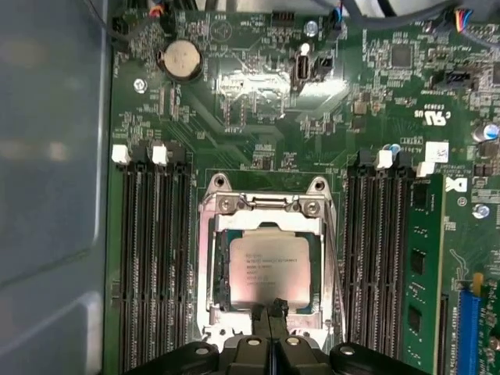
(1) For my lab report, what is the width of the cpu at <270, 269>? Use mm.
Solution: Roughly 44 millimeters.
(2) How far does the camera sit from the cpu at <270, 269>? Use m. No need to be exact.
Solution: Roughly 0.17 meters.
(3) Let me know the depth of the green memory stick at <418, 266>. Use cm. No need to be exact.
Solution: I'd say 16 centimeters.
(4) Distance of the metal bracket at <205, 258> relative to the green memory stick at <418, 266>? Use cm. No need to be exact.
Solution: ~11 centimeters
